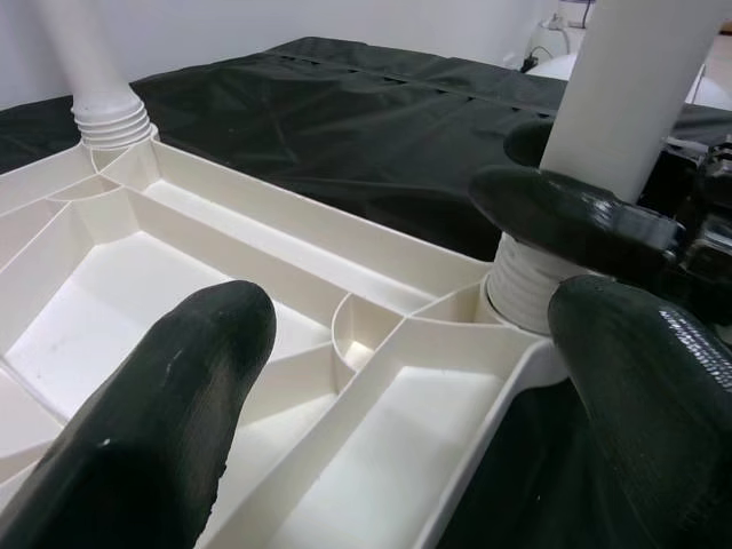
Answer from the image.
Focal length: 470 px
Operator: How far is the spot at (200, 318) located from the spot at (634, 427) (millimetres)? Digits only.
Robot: 69
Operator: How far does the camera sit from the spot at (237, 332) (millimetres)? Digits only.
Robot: 80
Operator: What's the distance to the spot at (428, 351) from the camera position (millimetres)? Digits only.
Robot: 189
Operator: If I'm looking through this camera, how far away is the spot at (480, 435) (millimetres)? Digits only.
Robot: 157
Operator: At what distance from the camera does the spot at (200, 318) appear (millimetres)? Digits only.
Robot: 75
